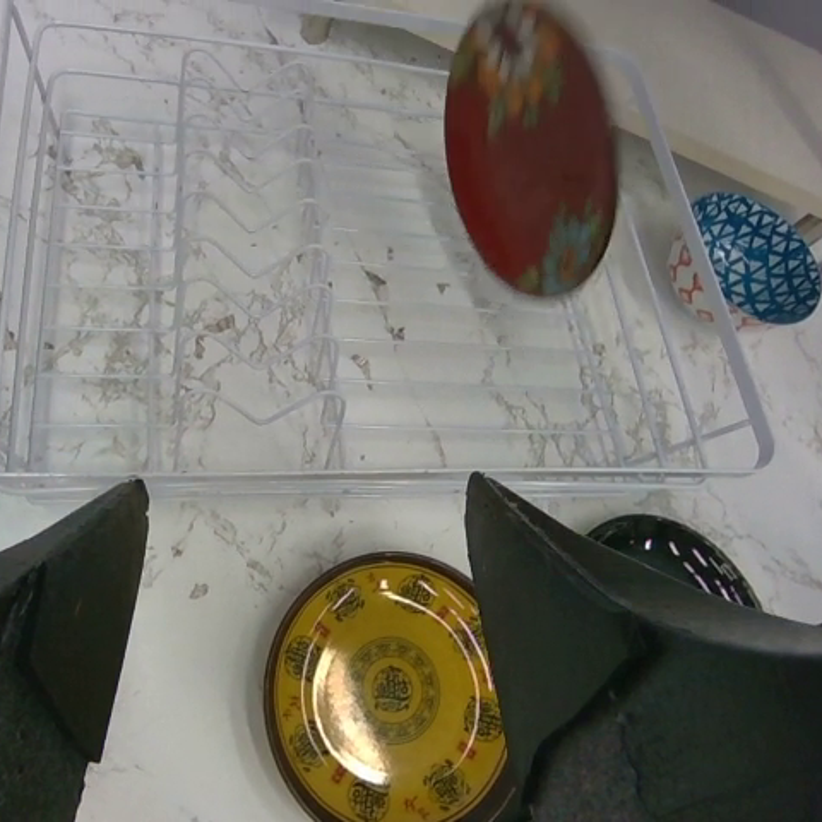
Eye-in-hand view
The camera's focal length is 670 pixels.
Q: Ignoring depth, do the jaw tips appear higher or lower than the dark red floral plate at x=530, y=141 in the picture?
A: lower
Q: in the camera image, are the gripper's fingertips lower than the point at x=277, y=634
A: no
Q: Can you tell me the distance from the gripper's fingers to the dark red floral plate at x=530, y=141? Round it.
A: 11 inches
